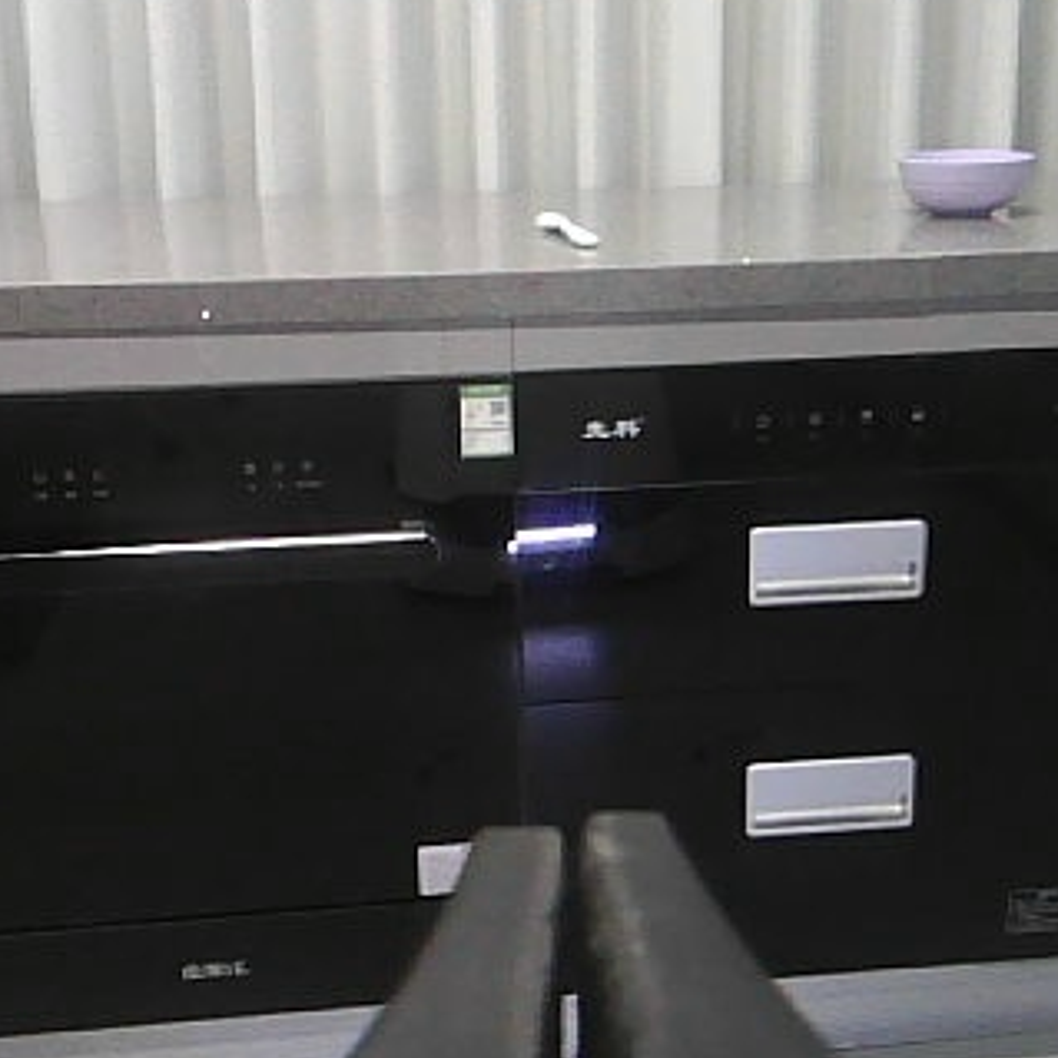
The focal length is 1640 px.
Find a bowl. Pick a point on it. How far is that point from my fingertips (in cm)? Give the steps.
Where the fingertips would meet: pixel (565, 928), depth: about 12.0 cm
Bowl: pixel (946, 180), depth: about 160.7 cm
Ahead = object depth - fingertip depth = 160.7 - 12.0 = 148.7 cm
Right of the fingertips: about 37.5 cm
Down from the fingertips: about -35.9 cm
Distance = sqrt(ahead^2 + right^2 + down^2) = sqrt(148.7^2 + 37.5^2 + (-35.9)^2) = 157.5 cm
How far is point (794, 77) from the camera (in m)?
1.99
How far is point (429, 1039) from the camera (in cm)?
8.7
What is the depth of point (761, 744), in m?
1.56
